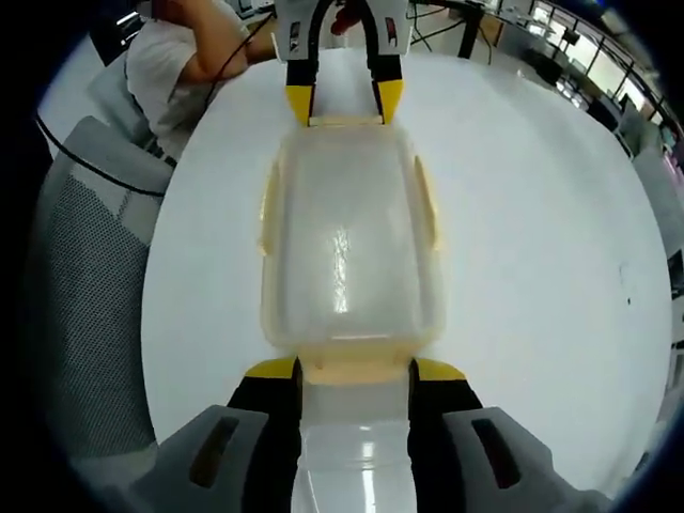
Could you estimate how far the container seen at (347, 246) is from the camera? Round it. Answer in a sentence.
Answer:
The camera is 0.15 metres from the container seen at (347, 246).
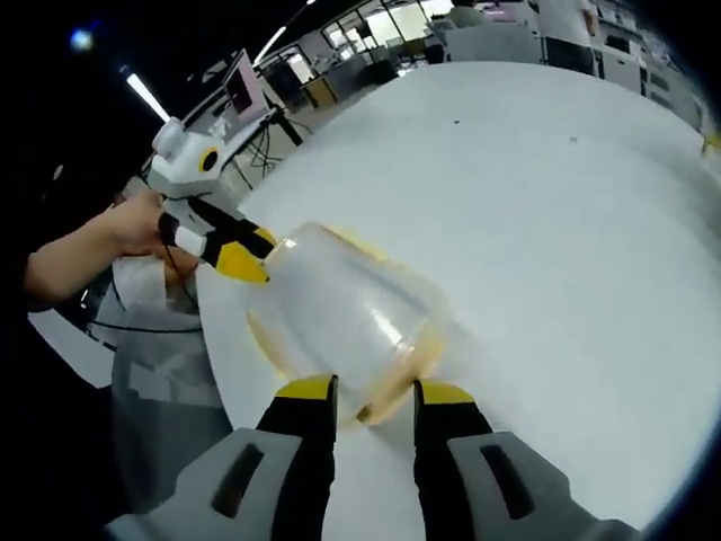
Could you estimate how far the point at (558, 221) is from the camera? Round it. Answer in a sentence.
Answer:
The camera is 0.18 metres from the point at (558, 221).
